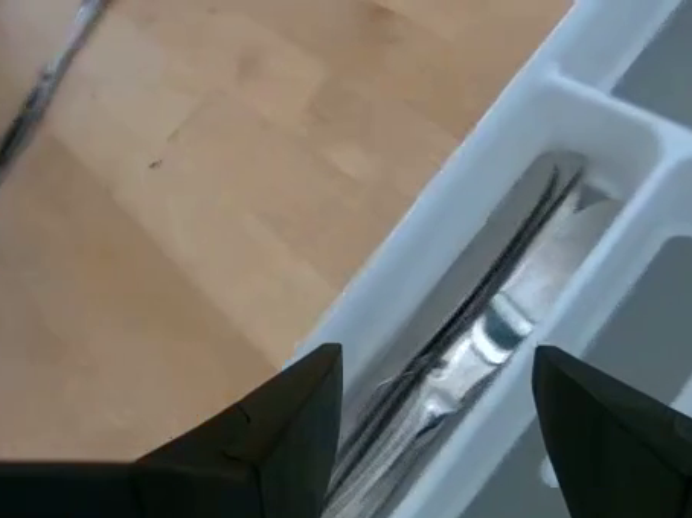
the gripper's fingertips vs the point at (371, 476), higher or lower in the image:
higher
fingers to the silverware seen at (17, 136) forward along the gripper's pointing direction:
10 inches
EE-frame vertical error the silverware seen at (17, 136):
1 inch up
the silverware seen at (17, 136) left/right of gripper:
left
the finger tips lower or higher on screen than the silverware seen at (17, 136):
lower
